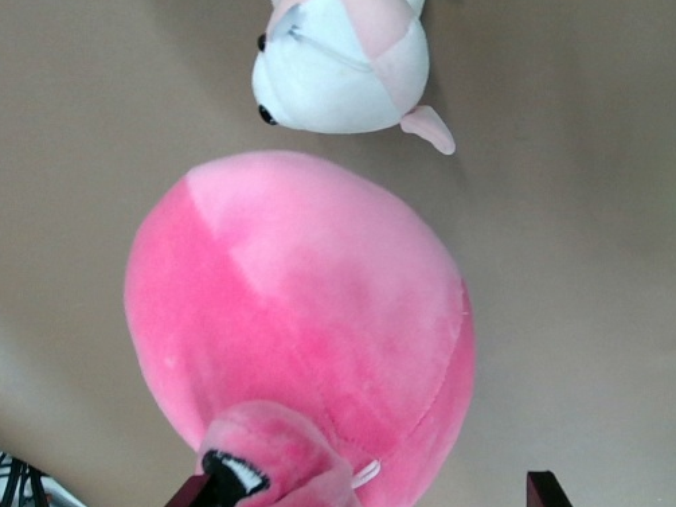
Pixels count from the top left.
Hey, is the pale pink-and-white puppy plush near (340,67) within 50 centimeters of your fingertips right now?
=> yep
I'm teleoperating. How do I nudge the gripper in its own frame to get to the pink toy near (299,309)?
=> 2.4 centimeters left, 5.3 centimeters up, 1.0 centimeters forward
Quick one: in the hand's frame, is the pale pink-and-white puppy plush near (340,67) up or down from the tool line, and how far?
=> 17.1 centimeters up
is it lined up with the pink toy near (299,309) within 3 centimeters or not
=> nope
